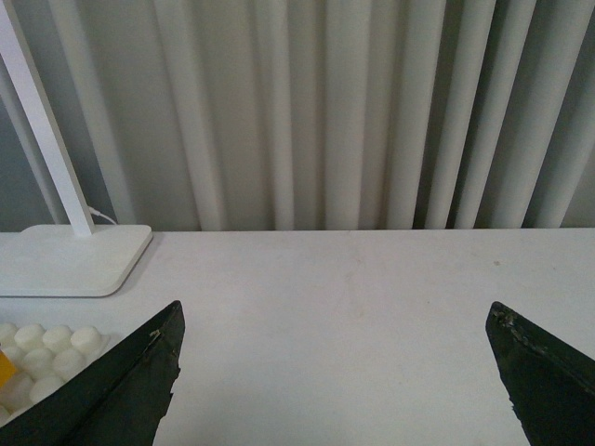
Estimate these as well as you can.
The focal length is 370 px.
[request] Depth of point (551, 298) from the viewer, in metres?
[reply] Somewhere near 0.49 metres.
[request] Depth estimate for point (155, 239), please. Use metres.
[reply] Its depth is about 0.62 metres.
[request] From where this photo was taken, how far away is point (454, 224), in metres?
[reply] Depth: 0.66 metres.
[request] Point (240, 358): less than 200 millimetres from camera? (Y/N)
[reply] N
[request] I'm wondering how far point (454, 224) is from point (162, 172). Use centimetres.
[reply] 52 centimetres or so.
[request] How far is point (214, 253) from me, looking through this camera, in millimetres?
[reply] 591 millimetres from the camera.
